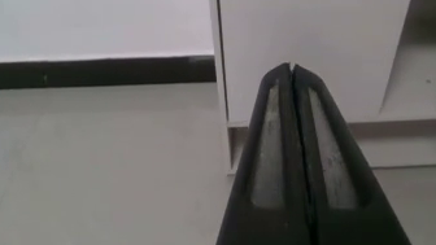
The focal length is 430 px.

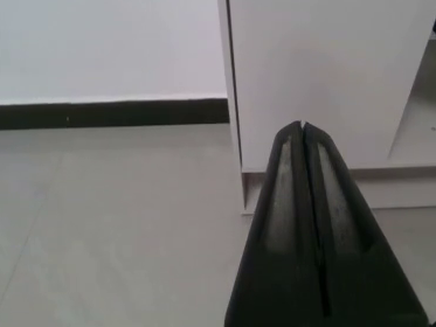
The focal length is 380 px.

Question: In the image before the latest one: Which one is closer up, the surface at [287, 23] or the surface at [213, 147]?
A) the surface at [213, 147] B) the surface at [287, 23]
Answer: B

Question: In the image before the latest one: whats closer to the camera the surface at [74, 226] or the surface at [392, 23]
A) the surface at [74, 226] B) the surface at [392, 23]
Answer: B

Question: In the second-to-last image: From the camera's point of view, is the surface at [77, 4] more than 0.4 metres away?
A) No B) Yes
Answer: B

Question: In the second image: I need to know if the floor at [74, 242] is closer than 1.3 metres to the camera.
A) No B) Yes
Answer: B

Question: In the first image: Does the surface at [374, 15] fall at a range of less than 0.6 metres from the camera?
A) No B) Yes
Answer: B

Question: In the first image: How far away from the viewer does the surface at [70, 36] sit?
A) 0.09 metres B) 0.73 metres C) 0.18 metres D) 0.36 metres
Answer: B

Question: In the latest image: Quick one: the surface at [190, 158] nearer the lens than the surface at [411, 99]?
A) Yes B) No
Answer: B

